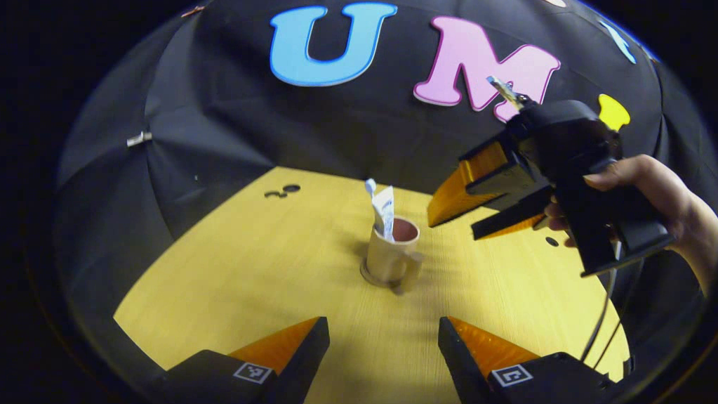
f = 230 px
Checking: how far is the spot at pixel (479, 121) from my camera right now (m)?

Its depth is about 0.49 meters.

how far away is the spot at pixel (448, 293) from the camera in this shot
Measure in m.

About 0.34 meters from the camera.

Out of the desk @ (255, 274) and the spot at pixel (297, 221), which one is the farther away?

I think the spot at pixel (297, 221).

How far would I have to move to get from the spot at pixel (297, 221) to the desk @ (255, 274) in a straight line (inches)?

Just about 7 inches.

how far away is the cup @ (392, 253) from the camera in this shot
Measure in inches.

Approximately 13 inches.

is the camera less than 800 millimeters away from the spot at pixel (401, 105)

Yep

